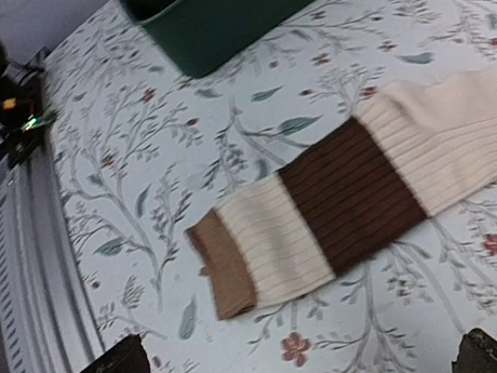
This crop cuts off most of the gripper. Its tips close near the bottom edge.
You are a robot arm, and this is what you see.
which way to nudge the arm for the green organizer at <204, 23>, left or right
left
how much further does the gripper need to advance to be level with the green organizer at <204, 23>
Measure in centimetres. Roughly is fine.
24
